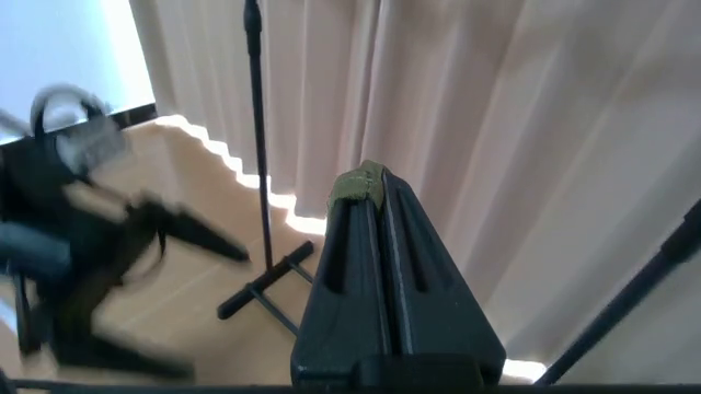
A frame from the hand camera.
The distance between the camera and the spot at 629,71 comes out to 55.8 cm.
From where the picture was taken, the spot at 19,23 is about 130.4 cm away.
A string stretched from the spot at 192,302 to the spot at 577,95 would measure 105.7 cm.
